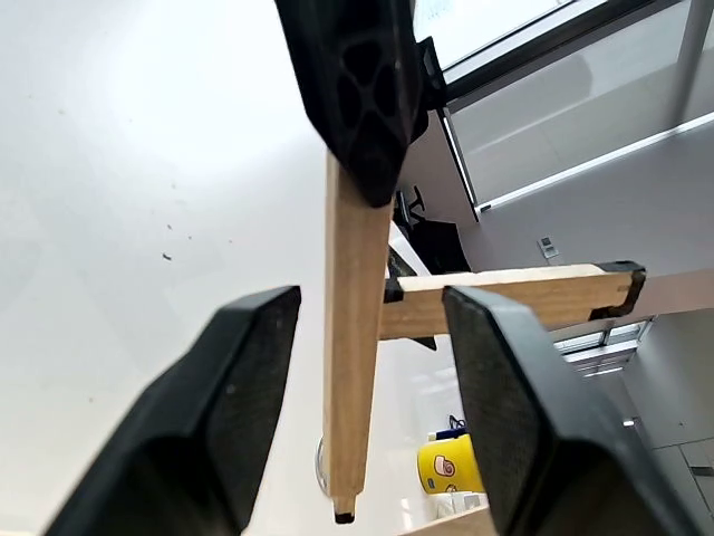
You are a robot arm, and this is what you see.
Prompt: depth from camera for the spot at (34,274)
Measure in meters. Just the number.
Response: 0.17

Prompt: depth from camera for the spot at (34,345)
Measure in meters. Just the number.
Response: 0.16

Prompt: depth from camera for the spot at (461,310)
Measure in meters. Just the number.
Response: 0.09

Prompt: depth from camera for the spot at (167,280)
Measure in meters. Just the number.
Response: 0.23

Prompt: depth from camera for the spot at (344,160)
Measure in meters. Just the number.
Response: 0.08

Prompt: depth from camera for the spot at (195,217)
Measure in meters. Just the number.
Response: 0.28

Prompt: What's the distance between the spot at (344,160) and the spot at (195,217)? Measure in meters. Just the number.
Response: 0.24

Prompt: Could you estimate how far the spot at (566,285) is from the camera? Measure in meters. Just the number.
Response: 0.15

